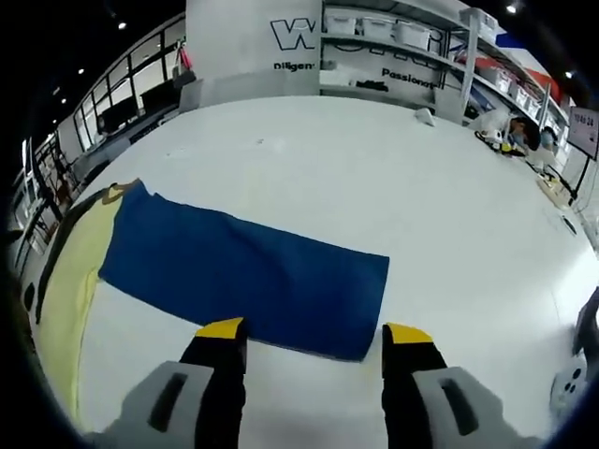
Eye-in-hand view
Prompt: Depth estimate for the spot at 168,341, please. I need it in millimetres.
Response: 101 mm

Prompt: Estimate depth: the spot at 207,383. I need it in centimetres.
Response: 4.6 cm

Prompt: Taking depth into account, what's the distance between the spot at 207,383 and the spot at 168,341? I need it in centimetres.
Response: 9.1 cm

